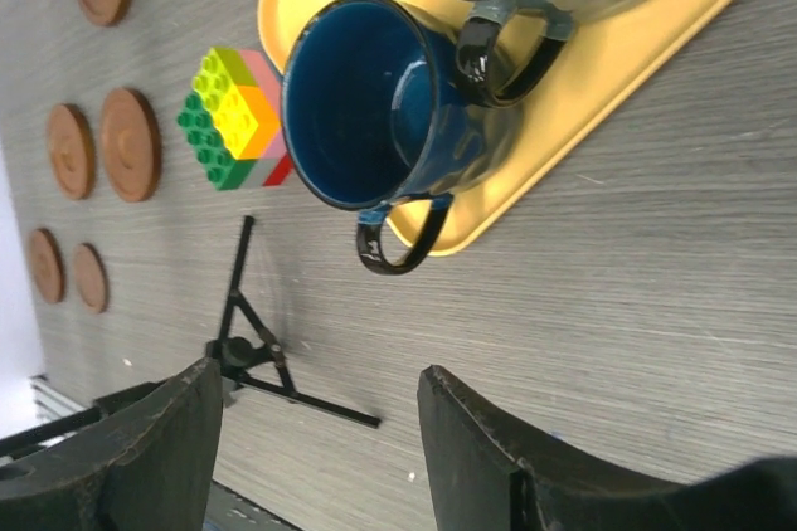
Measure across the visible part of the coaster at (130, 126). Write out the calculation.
Real span ≈ 10.4 cm
Opposite edges: (123, 89), (138, 200)
Span in pixels = sqrt((138 - 123)^2 + (200 - 89)^2) = 112 px
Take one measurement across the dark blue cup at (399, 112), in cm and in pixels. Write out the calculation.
Real span ≈ 8.5 cm
Opposite edges: (310, 188), (455, 65)
Span in pixels = sqrt((455 - 310)^2 + (188 - 65)^2) = 190 px
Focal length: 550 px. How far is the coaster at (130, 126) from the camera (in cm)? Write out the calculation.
Distance = focal length * real span / span in pixels = 550 * 10.4 / 112 = 51.1 cm
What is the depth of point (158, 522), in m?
0.092
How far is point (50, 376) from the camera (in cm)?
89.4
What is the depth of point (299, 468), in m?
0.468
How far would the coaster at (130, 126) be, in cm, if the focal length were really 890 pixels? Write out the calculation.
Distance = focal length * real span / span in pixels = 890 * 10.4 / 112 = 82.6 cm
